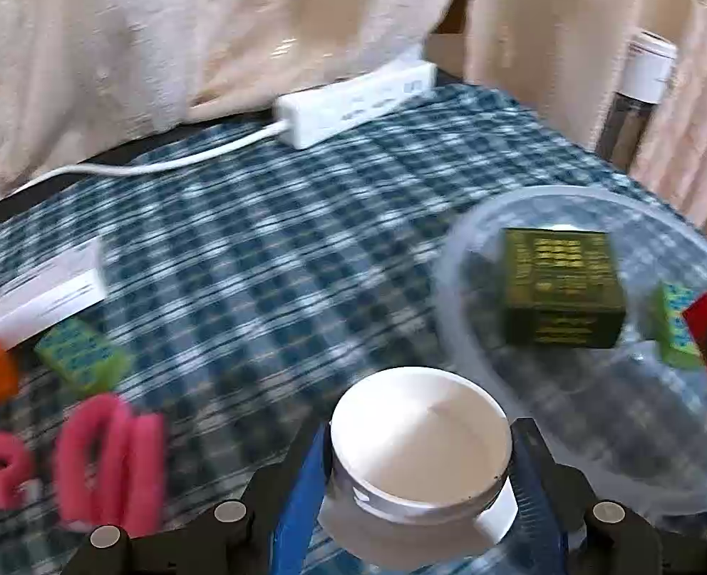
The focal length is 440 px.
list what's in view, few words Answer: white cup, gripper, power strip, dark green box, clear round lid or tray, pink curved pieces, green blocks, curtain
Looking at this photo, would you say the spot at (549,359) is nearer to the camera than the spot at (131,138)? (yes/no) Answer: yes
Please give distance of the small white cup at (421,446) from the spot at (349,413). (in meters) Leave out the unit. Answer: 0.021
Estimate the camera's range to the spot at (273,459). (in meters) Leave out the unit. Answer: 0.180
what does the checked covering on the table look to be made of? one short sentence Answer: It looks like woven fabric.
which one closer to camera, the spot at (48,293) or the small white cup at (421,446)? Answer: small white cup
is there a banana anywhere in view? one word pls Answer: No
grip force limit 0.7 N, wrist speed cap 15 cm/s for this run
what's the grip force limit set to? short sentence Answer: The grip force limit is 0.7 N.
